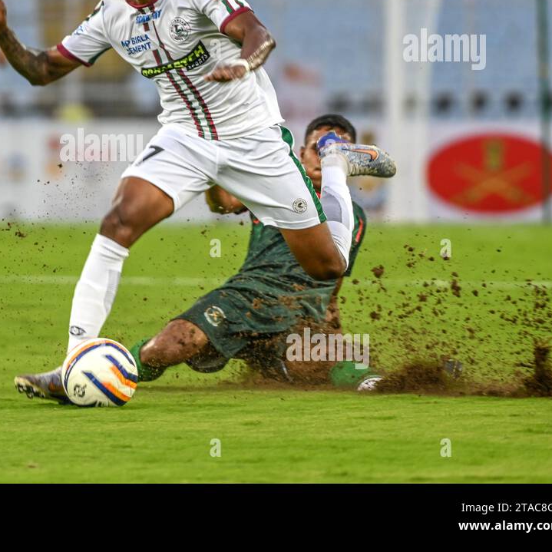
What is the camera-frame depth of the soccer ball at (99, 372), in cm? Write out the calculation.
Opposite edges: (61, 372), (138, 372)
Real size parallel to the image plane ≈ 31.0 cm
Size in pixels = 138 - 61 = 77 px
Focal length ≈ 1560 px
Distance = focal length * real size / size in pixels = 1560 * 31.0 / 77 = 628.1 cm
